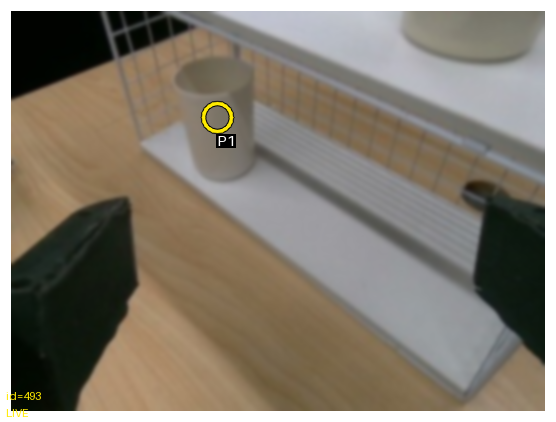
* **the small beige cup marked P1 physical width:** 0.066 meters
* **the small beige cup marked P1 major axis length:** 0.119 meters
